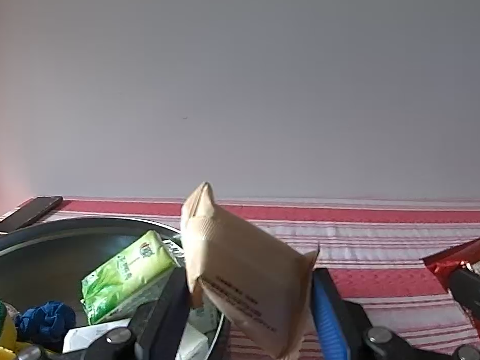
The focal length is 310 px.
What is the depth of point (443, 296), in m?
0.25
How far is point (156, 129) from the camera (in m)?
0.49
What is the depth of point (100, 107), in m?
0.48
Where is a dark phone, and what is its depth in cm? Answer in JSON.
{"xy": [38, 206], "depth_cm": 47.0}
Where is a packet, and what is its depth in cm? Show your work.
Pixel: (257, 280)
Edges: (181, 234), (308, 313)
Apparent span = √((308 - 181)² + (313 - 234)²) = 150 px
Physical span ≈ 5.4 cm
Depth = focal length · physical span / apparent span = 310 · 5.4 / 150 = 11.2 cm
